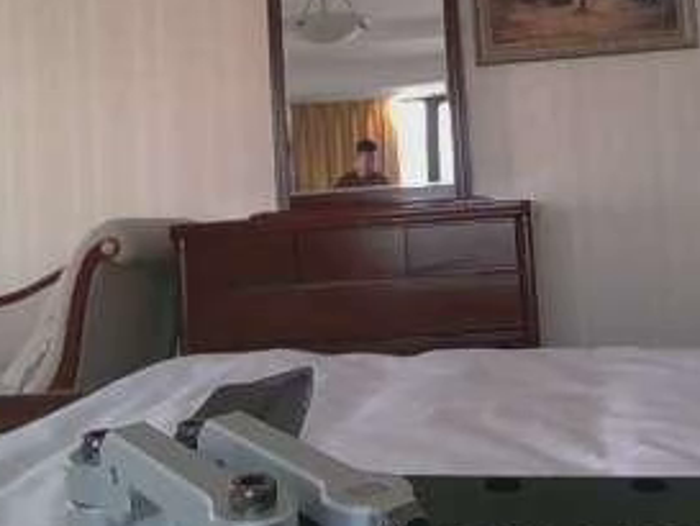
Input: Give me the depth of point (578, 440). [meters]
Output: 0.958 meters
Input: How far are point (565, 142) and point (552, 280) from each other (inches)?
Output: 19.5 inches
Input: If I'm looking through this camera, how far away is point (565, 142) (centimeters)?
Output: 349.8 centimeters
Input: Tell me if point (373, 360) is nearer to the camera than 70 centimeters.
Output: no
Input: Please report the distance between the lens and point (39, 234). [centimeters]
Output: 393.5 centimeters
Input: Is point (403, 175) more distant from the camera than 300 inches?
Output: no
